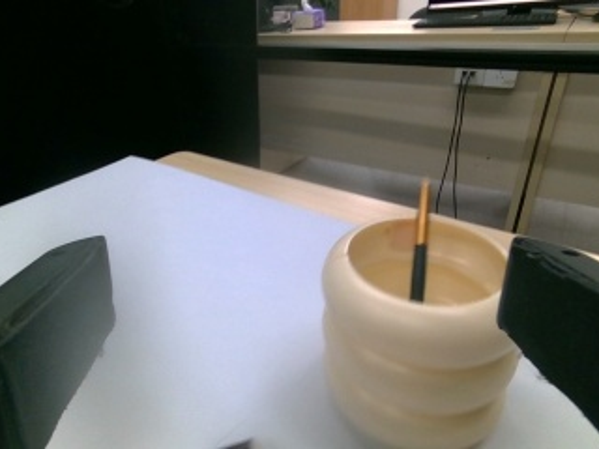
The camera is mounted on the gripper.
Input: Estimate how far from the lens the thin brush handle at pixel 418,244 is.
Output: Seen from the camera, the thin brush handle at pixel 418,244 lies at a depth of 0.237m.
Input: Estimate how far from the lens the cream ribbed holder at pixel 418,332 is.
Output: Seen from the camera, the cream ribbed holder at pixel 418,332 lies at a depth of 0.180m.
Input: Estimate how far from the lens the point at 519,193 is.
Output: Seen from the camera, the point at 519,193 lies at a depth of 1.422m.
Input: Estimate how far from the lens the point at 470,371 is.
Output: Seen from the camera, the point at 470,371 lies at a depth of 0.192m.
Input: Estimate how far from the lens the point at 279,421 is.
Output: Seen from the camera, the point at 279,421 lies at a depth of 0.241m.
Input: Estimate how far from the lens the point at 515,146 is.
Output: Seen from the camera, the point at 515,146 lies at a depth of 1.363m.
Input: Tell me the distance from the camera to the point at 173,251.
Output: Relative to the camera, the point at 173,251 sits at a depth of 0.401m.
